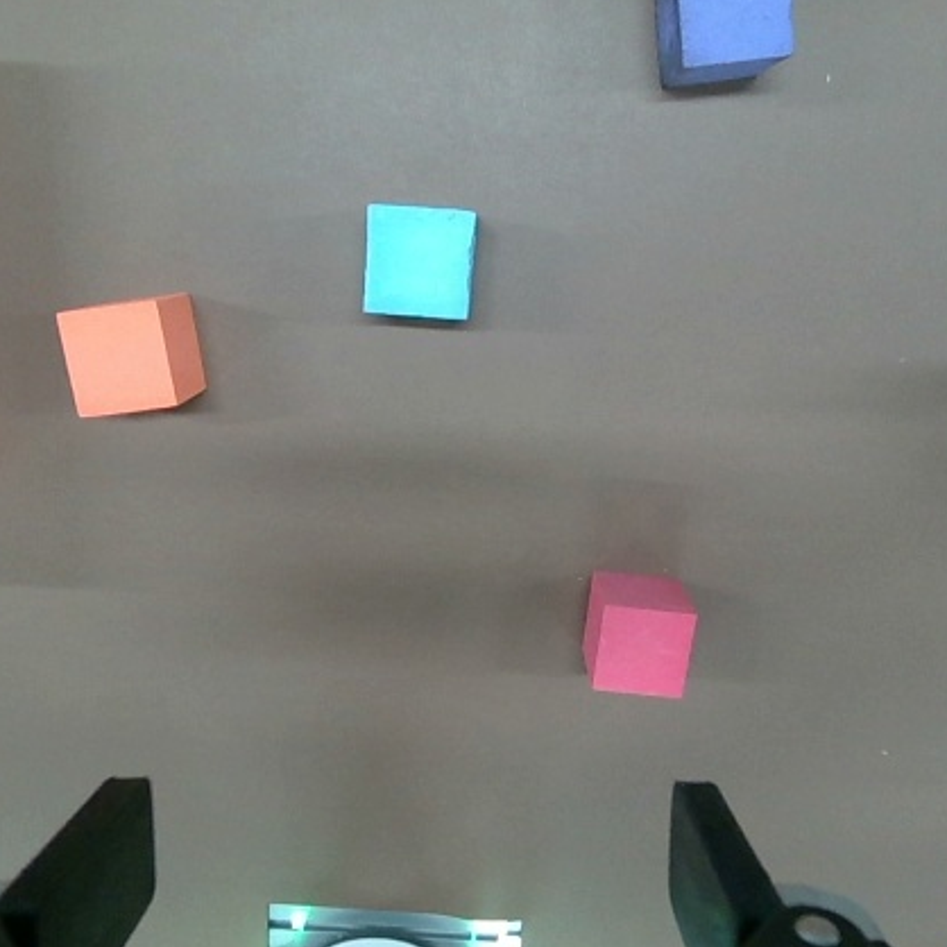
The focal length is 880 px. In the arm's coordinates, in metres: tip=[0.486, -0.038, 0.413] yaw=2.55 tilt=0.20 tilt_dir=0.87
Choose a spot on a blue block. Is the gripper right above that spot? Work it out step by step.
Blue block: pixel (422, 245)
Going straight down, the gripper lands at: (468, 384)
Gap right in the image ≈ -0.023 m
Gap up in the image ≈ 0.090 m
Image right, in the arm's axes = (cos(yaw), sin(yaw)) = (cos(2.55), sin(2.55)) = (-0.830, 0.558)
Image up, in the arm's axes = (-sin(yaw), cos(yaw)) = (-0.558, -0.830)
Move = gap right * image right + gap up * image up = -0.023 * (-0.830, 0.558) + 0.090 * (-0.558, -0.830) = (-0.031, -0.088) m
New position = tip + move = (0.486, -0.038) + (-0.031, -0.088) = (0.455, -0.126) m
Length of the move = sqrt((-0.031)^2 + (-0.088)^2) = 0.093 m
Lined up (within 0.02 m)? 0.093 >= 0.02, so no
